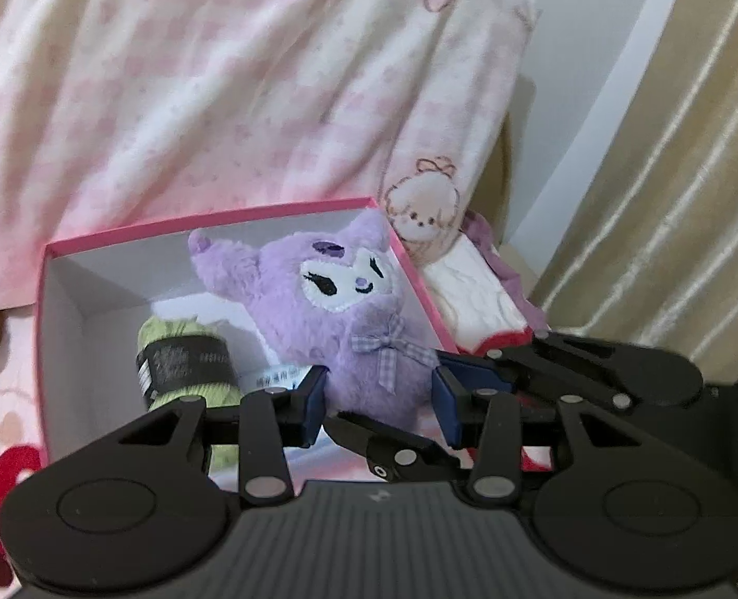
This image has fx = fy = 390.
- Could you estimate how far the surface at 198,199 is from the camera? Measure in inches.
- about 10.9 inches
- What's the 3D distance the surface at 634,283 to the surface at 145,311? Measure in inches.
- about 28.0 inches
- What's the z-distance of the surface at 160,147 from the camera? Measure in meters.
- about 0.232 meters
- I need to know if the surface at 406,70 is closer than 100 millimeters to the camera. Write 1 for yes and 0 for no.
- 0
